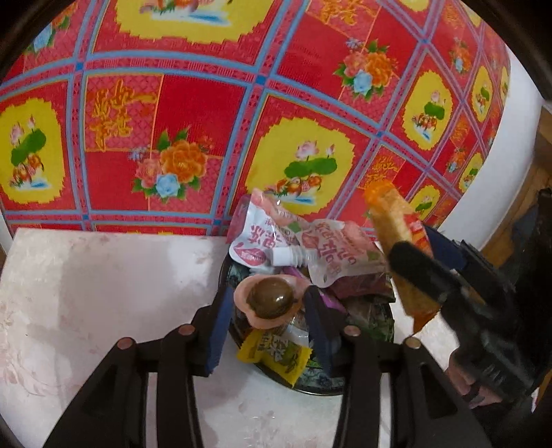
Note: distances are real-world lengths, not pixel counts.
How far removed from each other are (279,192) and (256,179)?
0.031 meters

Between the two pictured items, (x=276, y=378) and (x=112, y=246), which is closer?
(x=276, y=378)

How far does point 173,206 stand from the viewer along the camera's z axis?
191 mm

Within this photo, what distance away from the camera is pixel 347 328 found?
0.254 ft

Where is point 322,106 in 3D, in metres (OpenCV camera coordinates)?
(0.050, -0.116, 0.161)

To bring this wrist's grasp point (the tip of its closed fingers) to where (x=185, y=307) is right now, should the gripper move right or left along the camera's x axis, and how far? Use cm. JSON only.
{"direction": "left", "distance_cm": 6.2}

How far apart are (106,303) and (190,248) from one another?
0.312 ft

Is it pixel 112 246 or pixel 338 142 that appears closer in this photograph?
pixel 112 246

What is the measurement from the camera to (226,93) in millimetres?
133

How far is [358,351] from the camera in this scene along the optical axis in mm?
64

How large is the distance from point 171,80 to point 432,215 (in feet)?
1.735

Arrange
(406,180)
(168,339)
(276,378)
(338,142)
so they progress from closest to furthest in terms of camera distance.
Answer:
(168,339) → (276,378) → (338,142) → (406,180)

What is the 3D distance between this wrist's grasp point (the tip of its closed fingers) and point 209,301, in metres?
0.056

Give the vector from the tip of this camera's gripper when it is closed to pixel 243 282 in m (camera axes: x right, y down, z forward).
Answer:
(-0.015, -0.004, 0.001)

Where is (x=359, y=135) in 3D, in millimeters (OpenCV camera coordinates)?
(99, -105, 193)

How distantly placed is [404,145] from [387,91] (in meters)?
0.087

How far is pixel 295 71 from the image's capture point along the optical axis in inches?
5.16

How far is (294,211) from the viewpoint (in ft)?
0.805

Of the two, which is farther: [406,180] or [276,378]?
[406,180]

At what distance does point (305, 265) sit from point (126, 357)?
13.6 centimetres

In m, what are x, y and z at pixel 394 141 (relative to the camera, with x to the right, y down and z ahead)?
(0.157, -0.115, 0.208)

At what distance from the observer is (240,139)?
166 millimetres

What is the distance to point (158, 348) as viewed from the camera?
0.069m

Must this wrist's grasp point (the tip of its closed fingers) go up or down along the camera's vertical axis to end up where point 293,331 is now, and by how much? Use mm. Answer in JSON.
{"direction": "down", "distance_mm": 29}

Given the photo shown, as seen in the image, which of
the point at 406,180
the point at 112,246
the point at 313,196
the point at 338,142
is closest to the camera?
the point at 112,246

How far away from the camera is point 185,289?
0.157 m

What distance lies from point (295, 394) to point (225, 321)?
0.285 ft
